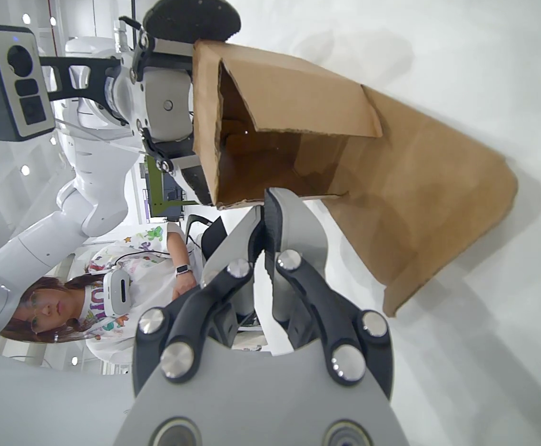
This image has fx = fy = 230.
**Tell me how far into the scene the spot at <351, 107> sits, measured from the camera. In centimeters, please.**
around 11.0 centimeters

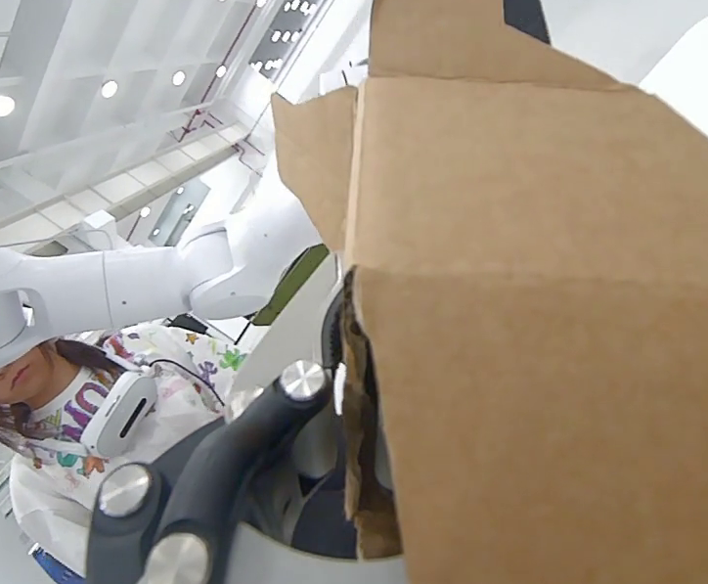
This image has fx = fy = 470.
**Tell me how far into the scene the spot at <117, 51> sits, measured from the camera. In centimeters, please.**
around 481.8 centimeters

